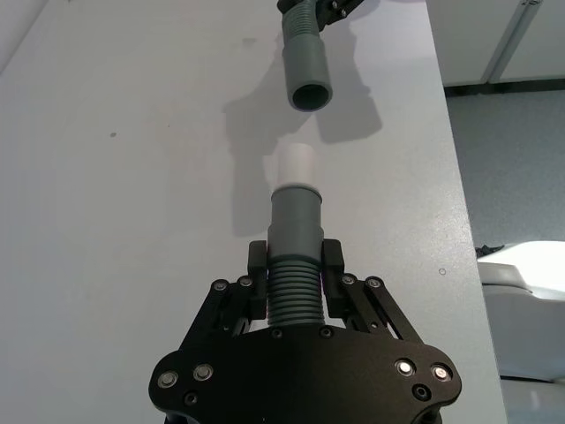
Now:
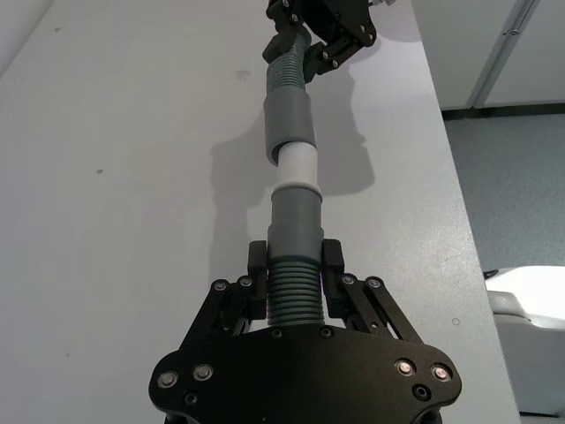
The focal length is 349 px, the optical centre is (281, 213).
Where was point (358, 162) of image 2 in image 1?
[357, 125]
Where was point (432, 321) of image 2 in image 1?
[420, 270]
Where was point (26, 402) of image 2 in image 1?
[53, 333]
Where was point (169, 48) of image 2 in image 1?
[177, 17]
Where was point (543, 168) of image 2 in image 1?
[558, 145]
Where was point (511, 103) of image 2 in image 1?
[528, 78]
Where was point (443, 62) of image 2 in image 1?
[458, 34]
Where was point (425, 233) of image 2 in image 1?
[418, 192]
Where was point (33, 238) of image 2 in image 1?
[54, 194]
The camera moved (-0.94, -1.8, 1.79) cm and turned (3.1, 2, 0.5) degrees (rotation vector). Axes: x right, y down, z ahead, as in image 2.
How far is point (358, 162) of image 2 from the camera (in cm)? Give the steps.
Match in image 1: (357, 125)
Lens distortion: small
Corrected for the turn = (357, 125) rotated by (-3.1, -2, -0.5) degrees = (343, 145)
Disparity in y = 145 - 162 = -17 px
Pixels from centre = 145 - 213 = -68 px
Depth = (focal length × move down - pixels from centre × move ahead) / disparity = (349 × (-1.8) - (-68) × 1.79) / (-17) = (-628.2 - (-121.72)) / (-17) = -506.48 / (-17) = 29.8 cm
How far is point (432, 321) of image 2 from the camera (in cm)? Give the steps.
Match in image 1: (420, 270)
Lens distortion: small
Corrected for the turn = (420, 270) rotated by (-3.1, -2, -0.5) degrees = (408, 288)
Disparity in y = 288 - 321 = -33 px
Pixels from centre = 288 - 213 = 75 px
Depth = (focal length × move down - pixels from centre × move ahead) / disparity = (349 × (-1.8) - 75 × 1.79) / (-33) = (-628.2 - 134.25) / (-33) = -762.45 / (-33) = 23.1 cm
